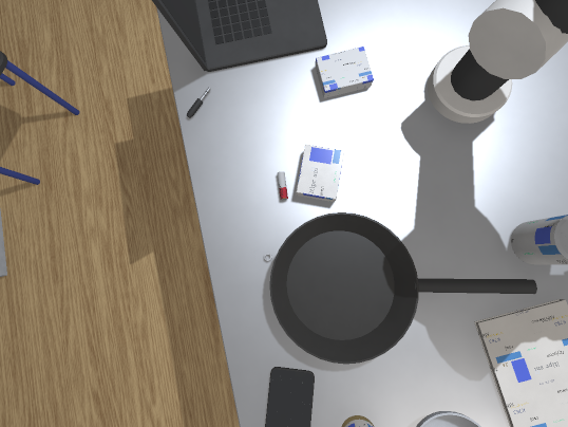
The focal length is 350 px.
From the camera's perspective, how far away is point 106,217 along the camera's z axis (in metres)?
1.595

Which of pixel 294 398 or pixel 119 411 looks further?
pixel 119 411

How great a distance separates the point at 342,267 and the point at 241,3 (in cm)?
54.6

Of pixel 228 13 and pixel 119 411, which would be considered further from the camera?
pixel 119 411

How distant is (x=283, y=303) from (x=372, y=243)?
0.187 metres

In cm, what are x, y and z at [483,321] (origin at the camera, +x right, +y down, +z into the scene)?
(32.9, 17.9, 58.3)

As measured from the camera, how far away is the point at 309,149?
2.019ft

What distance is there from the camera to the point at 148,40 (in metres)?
1.714

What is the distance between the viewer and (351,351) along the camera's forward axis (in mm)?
569

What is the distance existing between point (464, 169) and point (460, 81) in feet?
0.497

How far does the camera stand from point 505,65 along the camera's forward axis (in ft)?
1.576

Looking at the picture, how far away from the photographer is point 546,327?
0.579m

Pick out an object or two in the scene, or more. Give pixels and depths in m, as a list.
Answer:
- box [343,72]: 0.635 m
- can [561,240]: 0.503 m
- book [545,382]: 0.567 m

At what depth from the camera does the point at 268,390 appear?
0.583 m

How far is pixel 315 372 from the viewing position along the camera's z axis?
1.940 feet

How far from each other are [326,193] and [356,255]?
120 mm

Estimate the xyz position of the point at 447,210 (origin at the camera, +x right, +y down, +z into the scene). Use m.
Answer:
(0.290, -0.005, 0.623)
